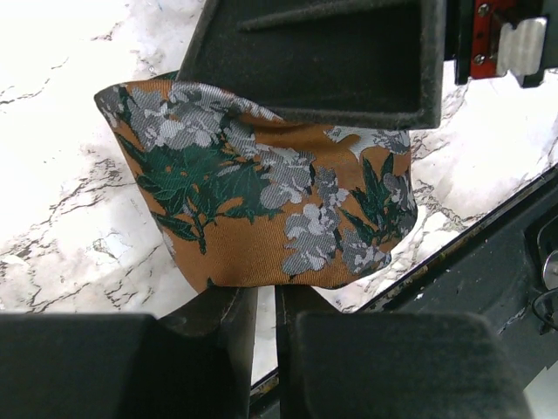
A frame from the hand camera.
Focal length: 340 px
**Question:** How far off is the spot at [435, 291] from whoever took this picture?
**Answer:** The depth of the spot at [435, 291] is 20.4 centimeters.

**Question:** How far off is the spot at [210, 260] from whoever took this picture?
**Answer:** The depth of the spot at [210, 260] is 10.2 centimeters.

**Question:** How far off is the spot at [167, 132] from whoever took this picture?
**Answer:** The depth of the spot at [167, 132] is 8.7 centimeters.

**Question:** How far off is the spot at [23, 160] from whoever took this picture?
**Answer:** The depth of the spot at [23, 160] is 11.6 centimeters.

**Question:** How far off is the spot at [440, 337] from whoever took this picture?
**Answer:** The depth of the spot at [440, 337] is 3.2 centimeters.

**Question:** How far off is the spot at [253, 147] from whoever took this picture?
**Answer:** The depth of the spot at [253, 147] is 9.6 centimeters.

